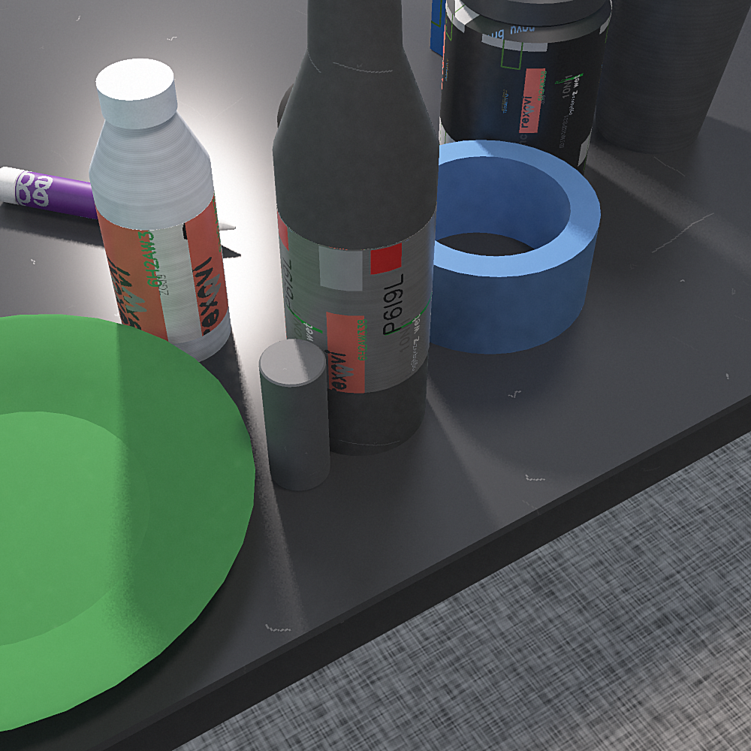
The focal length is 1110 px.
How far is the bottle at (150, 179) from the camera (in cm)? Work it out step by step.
Actual size: about 12.8 cm
Endpoints: (134, 58), (173, 345)
Apparent size = sqrt((173 - 134)^2 + (345 - 58)^2) = 290 px
Distance = focal length * actual size / apparent size = 1110 * 12.8 / 290 = 49.0 cm
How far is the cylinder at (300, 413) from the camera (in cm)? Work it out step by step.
Actual size: about 2.5 cm
Endpoints: (264, 417), (327, 411)
Apparent size = sqrt((327 - 264)^2 + (417 - 411)^2) = 63 px
Distance = focal length * actual size / apparent size = 1110 * 2.5 / 63 = 44.0 cm
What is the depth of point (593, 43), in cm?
53.1
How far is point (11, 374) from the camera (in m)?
0.50
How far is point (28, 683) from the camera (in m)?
0.39
